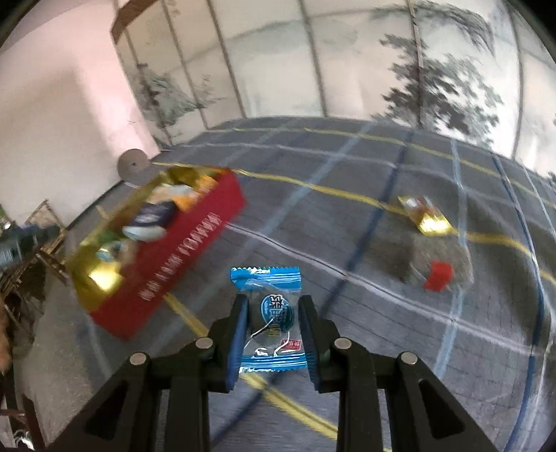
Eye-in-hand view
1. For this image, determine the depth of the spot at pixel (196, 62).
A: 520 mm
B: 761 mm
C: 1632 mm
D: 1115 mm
D
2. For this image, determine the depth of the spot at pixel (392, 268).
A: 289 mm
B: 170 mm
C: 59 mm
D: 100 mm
B
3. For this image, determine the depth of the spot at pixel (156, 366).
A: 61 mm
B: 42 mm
A
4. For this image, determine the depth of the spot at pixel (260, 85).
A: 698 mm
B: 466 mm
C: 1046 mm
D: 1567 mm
C
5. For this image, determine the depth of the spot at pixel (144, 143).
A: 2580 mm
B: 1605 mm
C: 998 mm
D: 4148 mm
A
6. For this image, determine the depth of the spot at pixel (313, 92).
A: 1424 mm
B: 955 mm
B
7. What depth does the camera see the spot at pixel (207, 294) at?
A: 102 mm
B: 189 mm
B
